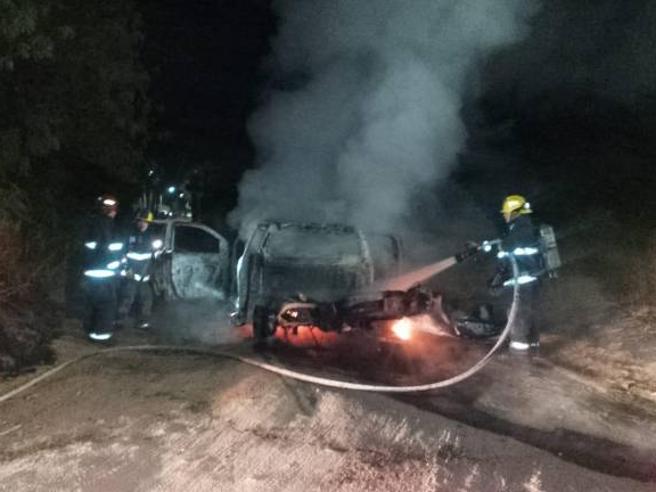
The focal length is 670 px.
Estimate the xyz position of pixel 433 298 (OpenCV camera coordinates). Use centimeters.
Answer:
(124, 62, 801)

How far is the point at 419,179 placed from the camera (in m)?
10.6

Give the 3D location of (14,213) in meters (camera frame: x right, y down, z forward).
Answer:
(-3.93, -0.41, 8.32)

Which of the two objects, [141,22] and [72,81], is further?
[141,22]

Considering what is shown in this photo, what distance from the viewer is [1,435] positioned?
181 inches

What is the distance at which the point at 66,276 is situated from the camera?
11.1 m

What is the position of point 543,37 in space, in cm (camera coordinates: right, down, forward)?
(365, -354, 1157)

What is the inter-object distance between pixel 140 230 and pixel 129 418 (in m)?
4.17

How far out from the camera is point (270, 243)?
8.63 metres

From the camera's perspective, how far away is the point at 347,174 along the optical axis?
10261mm

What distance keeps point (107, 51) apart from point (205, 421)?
268 inches

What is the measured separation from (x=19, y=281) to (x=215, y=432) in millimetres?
4853

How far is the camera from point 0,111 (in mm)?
8052

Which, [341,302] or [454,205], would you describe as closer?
[341,302]

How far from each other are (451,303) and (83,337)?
4.92 metres

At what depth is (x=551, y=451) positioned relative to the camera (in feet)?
14.7

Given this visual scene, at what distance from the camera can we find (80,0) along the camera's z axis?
921 centimetres

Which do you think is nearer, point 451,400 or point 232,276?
point 451,400

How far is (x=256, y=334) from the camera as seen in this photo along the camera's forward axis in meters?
8.25

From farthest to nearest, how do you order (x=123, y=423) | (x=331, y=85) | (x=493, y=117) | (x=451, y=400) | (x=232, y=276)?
(x=493, y=117)
(x=331, y=85)
(x=232, y=276)
(x=451, y=400)
(x=123, y=423)

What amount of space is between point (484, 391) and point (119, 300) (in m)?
4.77

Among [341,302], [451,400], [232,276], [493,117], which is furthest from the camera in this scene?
[493,117]

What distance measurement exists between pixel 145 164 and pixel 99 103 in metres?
6.66
